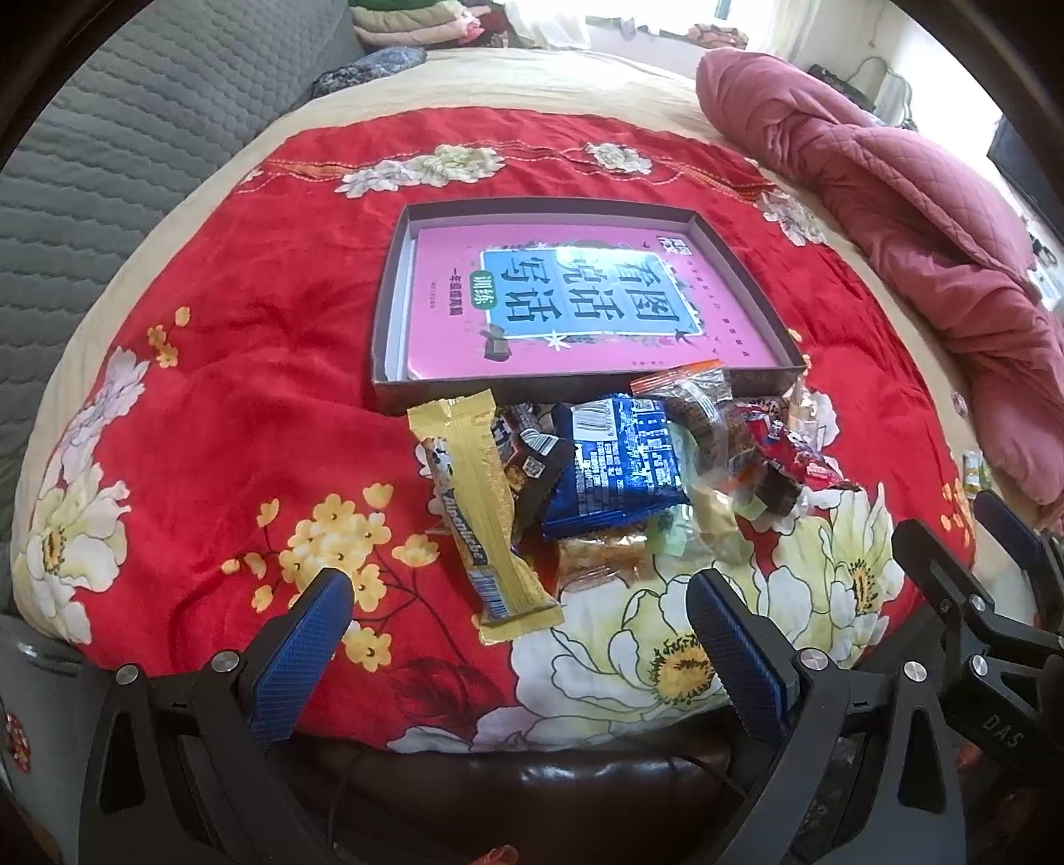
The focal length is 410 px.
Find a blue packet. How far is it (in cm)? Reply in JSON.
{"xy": [612, 460], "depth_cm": 18.7}
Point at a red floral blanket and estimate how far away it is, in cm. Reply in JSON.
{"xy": [233, 373], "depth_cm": 24.2}
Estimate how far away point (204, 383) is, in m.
0.234
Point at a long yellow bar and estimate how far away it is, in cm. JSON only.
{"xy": [486, 513], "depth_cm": 17.2}
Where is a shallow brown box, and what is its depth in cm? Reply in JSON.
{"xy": [390, 293], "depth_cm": 27.1}
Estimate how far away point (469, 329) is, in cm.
28.0
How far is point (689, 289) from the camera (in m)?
0.324
